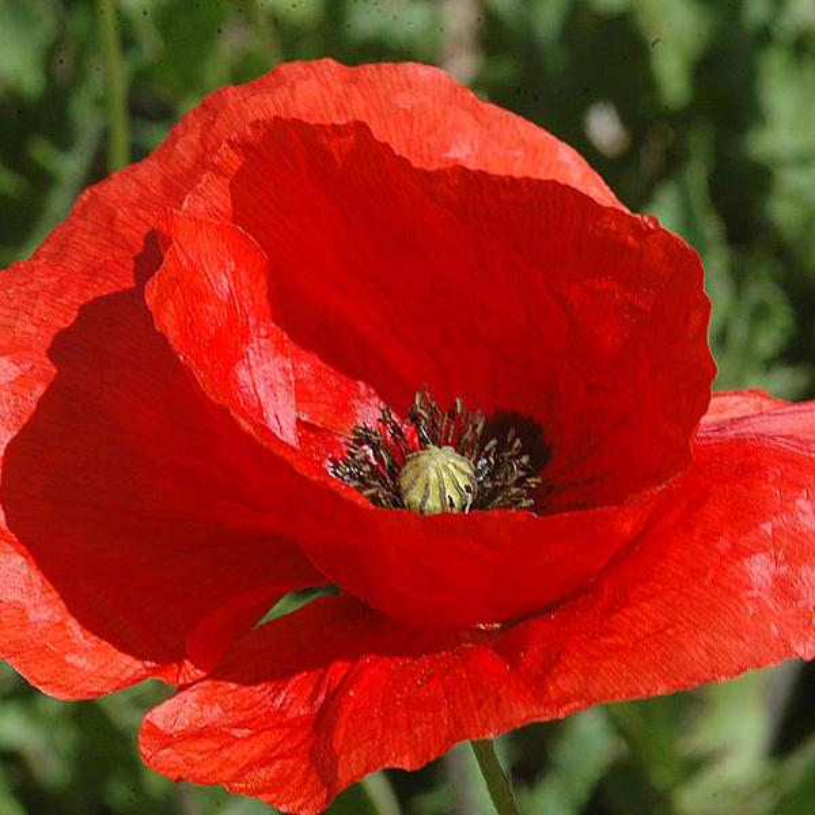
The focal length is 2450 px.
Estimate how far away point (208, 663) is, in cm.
23.6
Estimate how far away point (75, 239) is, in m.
0.257
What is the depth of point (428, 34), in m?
0.351
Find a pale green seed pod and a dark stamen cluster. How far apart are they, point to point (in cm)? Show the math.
Pale green seed pod: at (438, 481), depth ≈ 25.7 cm
Dark stamen cluster: at (435, 431), depth ≈ 26.9 cm
Difference across the image ≈ 0.5 cm
Depth difference = 26.9 - 25.7 = 1.2 cm
Distance = √(difference across the image² + depth difference²) = √(0.5² + 1.2²) = 1.3 cm
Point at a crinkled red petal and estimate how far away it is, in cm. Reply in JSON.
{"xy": [446, 332], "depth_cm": 25.8}
